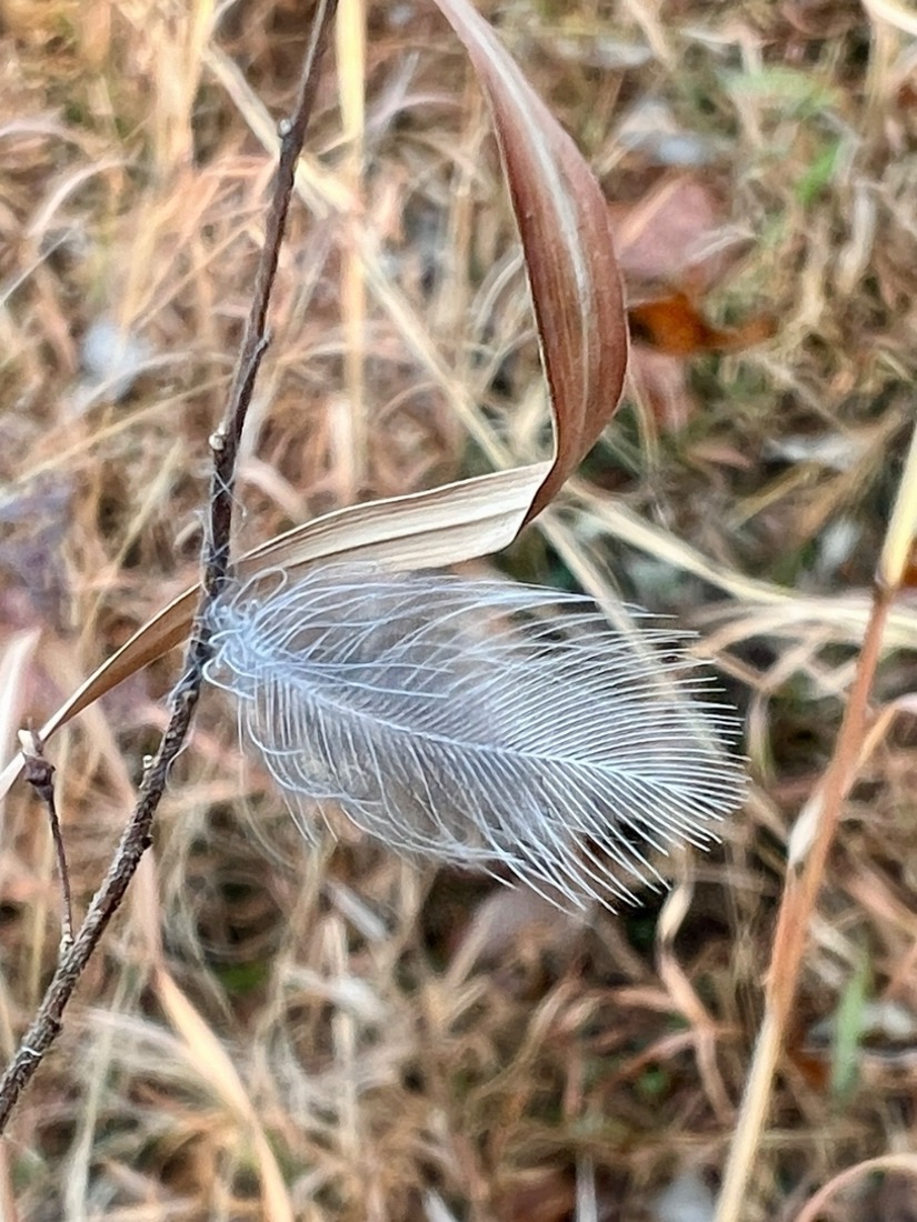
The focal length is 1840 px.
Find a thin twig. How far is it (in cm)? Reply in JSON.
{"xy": [47, 795], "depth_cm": 16.1}
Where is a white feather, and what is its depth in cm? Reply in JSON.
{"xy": [479, 722], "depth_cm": 16.6}
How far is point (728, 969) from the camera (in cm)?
24.7
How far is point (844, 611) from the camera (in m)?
0.24
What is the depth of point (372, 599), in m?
0.17
